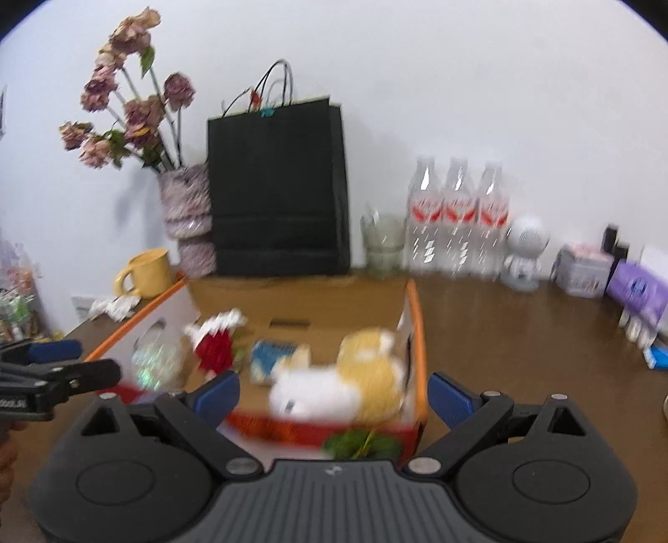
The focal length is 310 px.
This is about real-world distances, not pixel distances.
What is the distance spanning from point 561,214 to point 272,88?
2.107 feet

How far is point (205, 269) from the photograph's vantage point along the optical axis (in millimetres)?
635

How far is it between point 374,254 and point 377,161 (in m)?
0.183

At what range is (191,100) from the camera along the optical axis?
0.432 m

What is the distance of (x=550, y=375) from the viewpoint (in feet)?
0.986

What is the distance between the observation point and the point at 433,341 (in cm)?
38.8

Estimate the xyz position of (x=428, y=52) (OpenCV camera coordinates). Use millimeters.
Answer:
(173, -464, 421)

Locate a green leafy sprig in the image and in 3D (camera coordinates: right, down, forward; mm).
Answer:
(360, 445), at (17, 100, 200)

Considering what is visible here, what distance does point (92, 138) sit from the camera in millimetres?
402

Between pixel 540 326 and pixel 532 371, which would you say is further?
pixel 540 326

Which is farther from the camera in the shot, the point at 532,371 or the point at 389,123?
the point at 389,123

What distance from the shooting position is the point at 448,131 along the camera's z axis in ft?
1.605

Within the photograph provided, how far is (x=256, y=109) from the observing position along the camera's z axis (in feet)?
1.576

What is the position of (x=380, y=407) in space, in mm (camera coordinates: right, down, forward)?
(37, 87, 246)

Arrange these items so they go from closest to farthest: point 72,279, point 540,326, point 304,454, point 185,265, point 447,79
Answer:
point 304,454
point 540,326
point 447,79
point 185,265
point 72,279

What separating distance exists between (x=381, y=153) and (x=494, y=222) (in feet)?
0.805

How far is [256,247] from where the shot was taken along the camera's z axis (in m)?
0.561

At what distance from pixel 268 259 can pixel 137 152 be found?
0.389 metres
